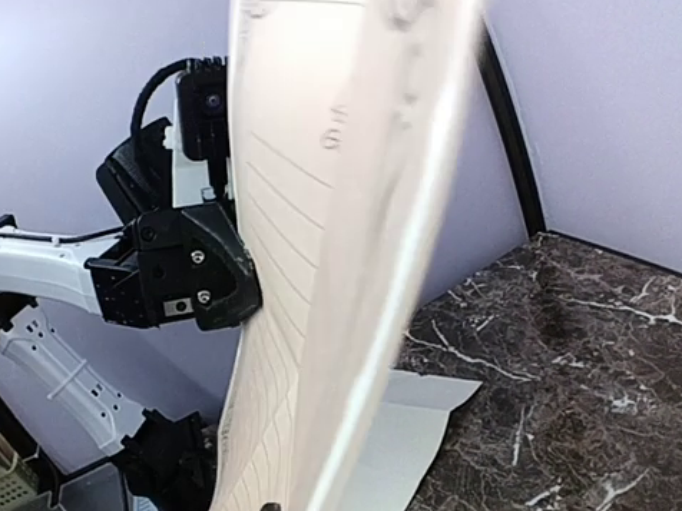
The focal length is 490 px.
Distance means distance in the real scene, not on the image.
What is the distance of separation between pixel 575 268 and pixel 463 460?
39.1cm

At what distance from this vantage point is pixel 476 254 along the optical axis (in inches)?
35.51

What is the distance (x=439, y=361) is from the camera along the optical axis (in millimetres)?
674

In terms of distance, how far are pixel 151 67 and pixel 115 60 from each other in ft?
0.175

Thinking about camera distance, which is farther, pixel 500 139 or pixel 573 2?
pixel 500 139

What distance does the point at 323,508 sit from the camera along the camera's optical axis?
0.077 meters

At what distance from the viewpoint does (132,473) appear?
1.605ft

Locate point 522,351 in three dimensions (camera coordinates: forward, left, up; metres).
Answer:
(0.623, -0.245, -0.126)

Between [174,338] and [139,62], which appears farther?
[174,338]

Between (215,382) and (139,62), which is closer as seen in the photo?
(139,62)

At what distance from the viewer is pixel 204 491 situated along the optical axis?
0.577 metres

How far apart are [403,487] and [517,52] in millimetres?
685

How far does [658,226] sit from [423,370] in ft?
1.377

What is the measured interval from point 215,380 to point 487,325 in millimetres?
439

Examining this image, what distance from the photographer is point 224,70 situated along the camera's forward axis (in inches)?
9.10

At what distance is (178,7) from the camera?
0.618 meters

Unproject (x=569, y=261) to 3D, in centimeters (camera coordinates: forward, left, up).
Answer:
(75.8, -38.0, -0.7)

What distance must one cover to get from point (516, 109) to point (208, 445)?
0.772m

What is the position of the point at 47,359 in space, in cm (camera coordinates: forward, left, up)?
(46.5, 32.1, -11.5)

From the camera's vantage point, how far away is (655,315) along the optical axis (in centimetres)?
56.3

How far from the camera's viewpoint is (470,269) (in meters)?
0.905

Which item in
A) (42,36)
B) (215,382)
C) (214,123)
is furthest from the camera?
(215,382)

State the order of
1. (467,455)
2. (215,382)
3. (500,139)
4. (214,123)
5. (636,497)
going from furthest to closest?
(500,139) > (215,382) > (467,455) > (636,497) > (214,123)
